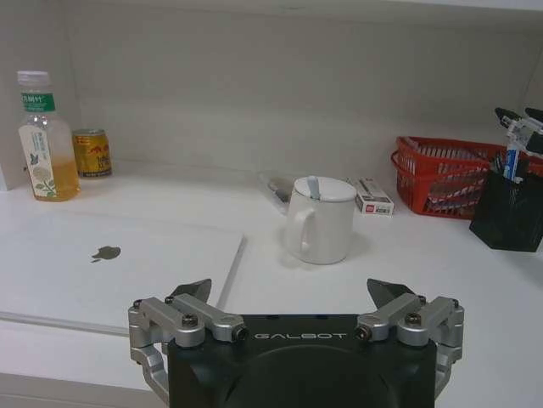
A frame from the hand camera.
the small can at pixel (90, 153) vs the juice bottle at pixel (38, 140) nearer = The juice bottle.
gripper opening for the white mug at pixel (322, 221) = 8.8 centimetres.
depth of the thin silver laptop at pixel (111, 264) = 39.3 centimetres.
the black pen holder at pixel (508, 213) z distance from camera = 50.5 centimetres.
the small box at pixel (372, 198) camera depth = 62.5 centimetres.
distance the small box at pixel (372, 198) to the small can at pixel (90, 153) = 54.9 centimetres.
